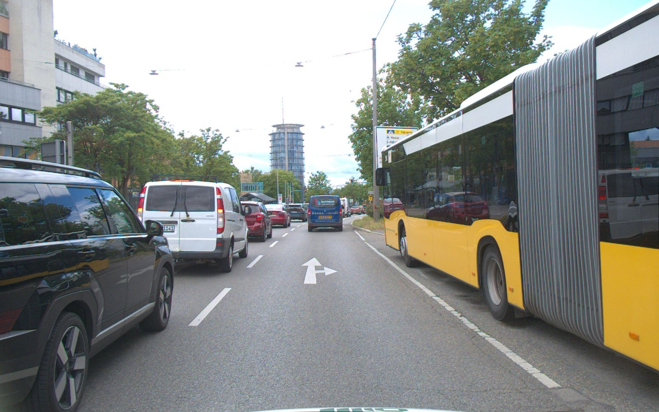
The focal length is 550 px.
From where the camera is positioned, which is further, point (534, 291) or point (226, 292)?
point (226, 292)

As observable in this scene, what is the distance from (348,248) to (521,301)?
491 inches

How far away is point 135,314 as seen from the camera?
17.5ft

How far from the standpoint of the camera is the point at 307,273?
475 inches

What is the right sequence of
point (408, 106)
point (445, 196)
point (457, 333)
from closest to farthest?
point (457, 333) < point (445, 196) < point (408, 106)

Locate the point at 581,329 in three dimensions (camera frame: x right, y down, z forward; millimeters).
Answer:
(2336, 1146, 5242)

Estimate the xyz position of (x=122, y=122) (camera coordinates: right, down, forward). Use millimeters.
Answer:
(-19120, -6863, 49831)

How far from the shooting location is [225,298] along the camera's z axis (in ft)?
29.3

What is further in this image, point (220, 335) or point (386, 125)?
point (386, 125)

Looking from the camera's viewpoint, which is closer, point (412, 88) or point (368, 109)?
point (412, 88)

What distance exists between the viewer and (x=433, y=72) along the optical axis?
1535cm

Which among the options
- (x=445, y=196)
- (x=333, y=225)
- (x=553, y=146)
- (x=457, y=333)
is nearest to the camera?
(x=553, y=146)

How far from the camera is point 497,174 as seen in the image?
11.4m

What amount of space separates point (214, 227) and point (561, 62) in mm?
7559

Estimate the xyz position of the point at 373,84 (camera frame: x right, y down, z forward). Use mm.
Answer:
(2414, -6950, 34307)

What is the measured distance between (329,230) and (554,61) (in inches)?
960

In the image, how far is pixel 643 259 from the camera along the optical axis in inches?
164

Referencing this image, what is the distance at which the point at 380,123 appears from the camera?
115 feet

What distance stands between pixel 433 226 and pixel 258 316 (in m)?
4.13

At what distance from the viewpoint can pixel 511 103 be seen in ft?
20.9

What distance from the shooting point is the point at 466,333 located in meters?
6.45

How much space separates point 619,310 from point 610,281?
253 millimetres

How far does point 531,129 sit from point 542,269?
4.67ft
